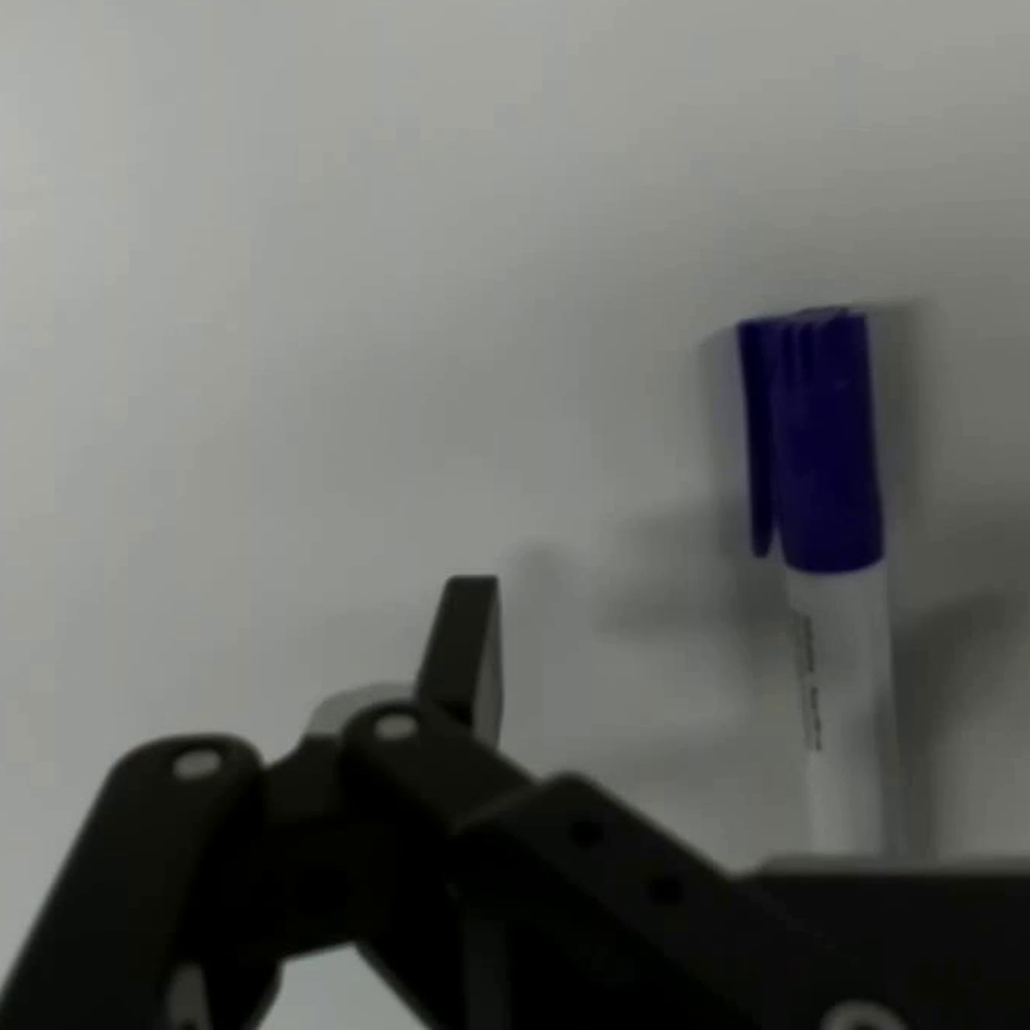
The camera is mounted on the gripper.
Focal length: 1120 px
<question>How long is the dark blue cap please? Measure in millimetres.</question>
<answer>38 millimetres</answer>
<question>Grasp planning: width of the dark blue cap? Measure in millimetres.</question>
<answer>19 millimetres</answer>
